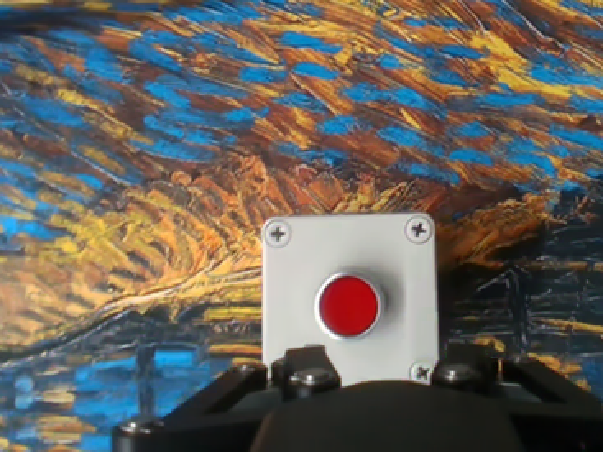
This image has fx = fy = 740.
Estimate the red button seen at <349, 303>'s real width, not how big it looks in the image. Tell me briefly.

I'd say 0.9 in.

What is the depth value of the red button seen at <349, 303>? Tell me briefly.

Somewhere near 11.7 in.

